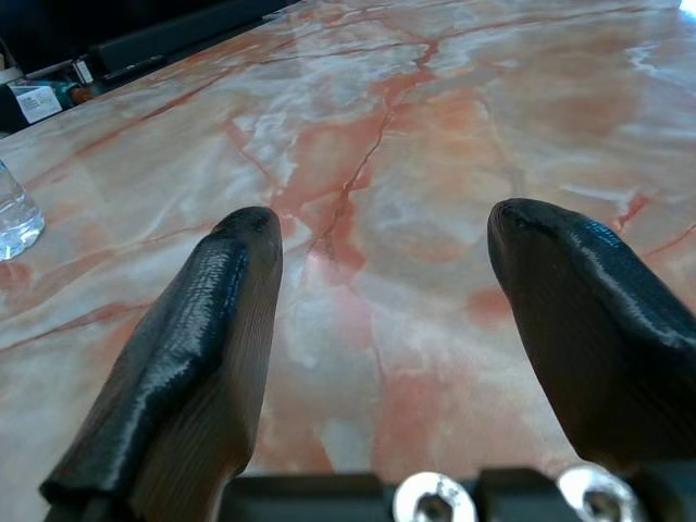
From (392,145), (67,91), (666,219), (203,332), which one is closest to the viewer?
(203,332)

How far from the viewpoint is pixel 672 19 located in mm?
382

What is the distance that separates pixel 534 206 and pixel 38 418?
0.182m

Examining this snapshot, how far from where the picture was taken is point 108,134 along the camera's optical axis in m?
0.404

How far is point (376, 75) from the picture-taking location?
1.290 ft

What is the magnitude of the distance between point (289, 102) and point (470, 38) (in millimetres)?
198

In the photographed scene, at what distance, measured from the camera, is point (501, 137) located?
0.267m

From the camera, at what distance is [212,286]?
0.213 ft

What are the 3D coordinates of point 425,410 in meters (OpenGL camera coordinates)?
(0.025, -0.048, -0.138)

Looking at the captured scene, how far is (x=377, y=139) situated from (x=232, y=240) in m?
0.234

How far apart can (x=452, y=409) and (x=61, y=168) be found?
0.363m

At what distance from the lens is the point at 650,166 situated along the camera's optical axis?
21.9 centimetres

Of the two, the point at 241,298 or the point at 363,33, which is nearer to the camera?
the point at 241,298

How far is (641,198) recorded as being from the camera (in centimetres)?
20.1

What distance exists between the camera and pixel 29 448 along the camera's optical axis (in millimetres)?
153

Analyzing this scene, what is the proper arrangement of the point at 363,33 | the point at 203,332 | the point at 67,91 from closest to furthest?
1. the point at 203,332
2. the point at 363,33
3. the point at 67,91

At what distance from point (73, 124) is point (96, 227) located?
0.805 ft

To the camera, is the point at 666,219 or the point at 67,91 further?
the point at 67,91

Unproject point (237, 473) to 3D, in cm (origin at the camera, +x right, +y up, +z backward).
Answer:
(-1.8, -3.7, -7.6)

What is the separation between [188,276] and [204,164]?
26.4 centimetres

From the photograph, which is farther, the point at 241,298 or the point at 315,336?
the point at 315,336

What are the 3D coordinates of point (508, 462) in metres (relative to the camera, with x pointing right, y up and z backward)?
(0.046, -0.057, -0.122)

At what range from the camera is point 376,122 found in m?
0.315
